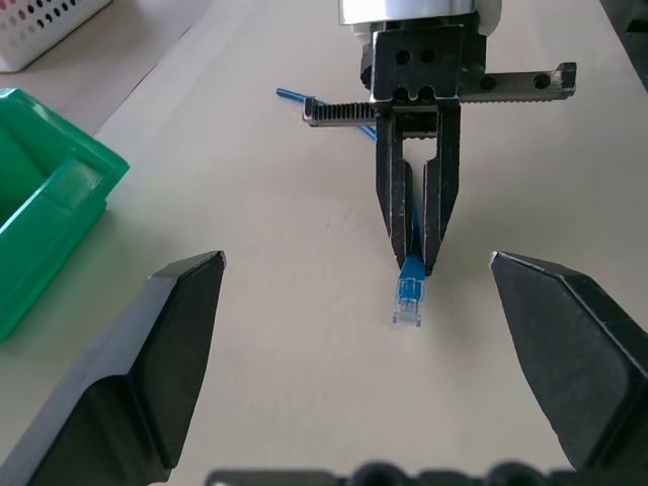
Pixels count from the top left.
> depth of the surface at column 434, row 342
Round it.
Roughly 16 cm.
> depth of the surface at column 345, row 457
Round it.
Roughly 14 cm.
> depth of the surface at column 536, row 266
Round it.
Roughly 8 cm.
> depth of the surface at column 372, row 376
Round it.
Roughly 16 cm.
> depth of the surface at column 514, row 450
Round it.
Roughly 13 cm.
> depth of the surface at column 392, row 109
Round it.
Roughly 17 cm.
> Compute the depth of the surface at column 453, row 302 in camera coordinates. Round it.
Roughly 17 cm.
